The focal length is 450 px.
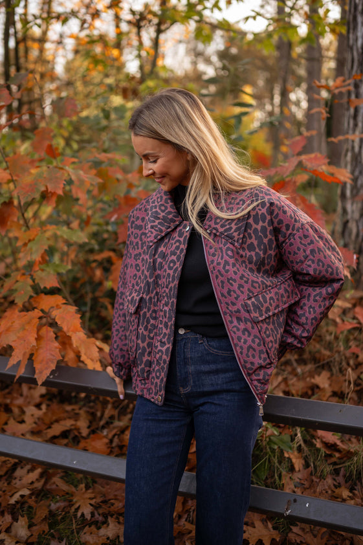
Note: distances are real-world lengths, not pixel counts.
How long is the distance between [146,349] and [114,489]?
5.12 ft

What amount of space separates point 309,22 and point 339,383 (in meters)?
3.74

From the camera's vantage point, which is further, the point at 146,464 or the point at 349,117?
the point at 349,117

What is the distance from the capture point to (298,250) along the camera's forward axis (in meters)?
1.97

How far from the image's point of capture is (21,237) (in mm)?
2973

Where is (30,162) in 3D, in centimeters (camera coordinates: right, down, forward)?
(-105, -76, 312)

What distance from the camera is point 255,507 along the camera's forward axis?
7.69 feet

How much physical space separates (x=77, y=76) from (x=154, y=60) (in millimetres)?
4172

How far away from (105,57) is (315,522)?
593 centimetres

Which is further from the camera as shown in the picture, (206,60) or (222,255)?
(206,60)

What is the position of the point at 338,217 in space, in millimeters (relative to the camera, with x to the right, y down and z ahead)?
(1444, -504, 4133)

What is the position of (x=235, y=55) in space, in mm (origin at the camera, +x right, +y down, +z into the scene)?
(2348, -9376, 19359)

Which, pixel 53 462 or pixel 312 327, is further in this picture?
pixel 53 462

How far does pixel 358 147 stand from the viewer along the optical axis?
154 inches

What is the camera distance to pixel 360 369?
138 inches

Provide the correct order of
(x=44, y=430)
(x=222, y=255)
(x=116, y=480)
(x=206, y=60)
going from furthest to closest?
(x=206, y=60), (x=44, y=430), (x=116, y=480), (x=222, y=255)

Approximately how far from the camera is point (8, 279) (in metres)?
3.06

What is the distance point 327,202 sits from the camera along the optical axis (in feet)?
31.2

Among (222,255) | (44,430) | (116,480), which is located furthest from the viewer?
(44,430)

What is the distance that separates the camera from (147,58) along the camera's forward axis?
718cm

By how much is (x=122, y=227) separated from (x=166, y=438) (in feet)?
5.88

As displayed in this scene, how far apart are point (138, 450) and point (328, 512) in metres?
1.02

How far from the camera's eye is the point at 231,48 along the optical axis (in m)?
20.7
